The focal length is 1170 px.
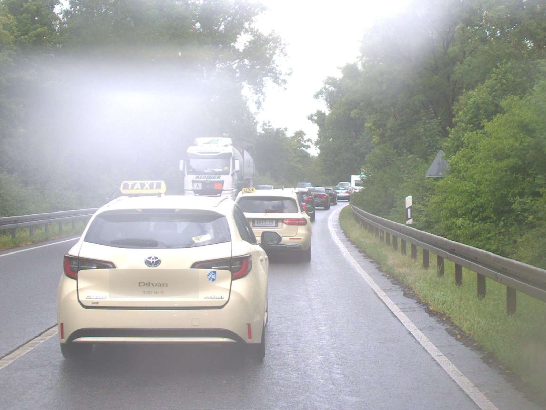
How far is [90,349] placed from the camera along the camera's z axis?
29.8 ft

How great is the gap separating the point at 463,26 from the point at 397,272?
33623mm

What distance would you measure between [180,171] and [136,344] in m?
70.7

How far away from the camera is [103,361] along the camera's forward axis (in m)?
9.36

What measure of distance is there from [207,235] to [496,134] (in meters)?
20.7

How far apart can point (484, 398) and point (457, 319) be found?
15.7 feet

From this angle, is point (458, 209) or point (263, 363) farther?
point (458, 209)

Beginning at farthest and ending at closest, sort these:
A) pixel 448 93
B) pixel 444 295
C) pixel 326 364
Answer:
1. pixel 448 93
2. pixel 444 295
3. pixel 326 364

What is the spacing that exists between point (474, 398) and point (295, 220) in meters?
14.4

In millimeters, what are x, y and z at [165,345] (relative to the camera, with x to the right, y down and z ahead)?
(-840, 1090, 9114)

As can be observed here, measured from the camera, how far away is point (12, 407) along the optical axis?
815 cm

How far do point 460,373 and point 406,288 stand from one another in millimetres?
8390

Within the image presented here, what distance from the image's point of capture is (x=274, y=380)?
934cm

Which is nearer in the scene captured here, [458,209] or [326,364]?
[326,364]

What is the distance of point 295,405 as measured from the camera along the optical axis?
828 cm

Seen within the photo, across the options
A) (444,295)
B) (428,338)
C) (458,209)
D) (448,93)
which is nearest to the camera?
(428,338)

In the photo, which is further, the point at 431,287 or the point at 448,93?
the point at 448,93

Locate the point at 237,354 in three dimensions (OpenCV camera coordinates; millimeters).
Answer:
(-277, 1165, 9198)

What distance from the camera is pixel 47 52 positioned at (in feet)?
162

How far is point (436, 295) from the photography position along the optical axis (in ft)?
50.7

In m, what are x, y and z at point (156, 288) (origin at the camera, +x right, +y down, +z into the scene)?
(-0.91, 0.64, 9.09)

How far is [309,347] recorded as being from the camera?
11.1 m

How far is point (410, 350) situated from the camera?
11054mm
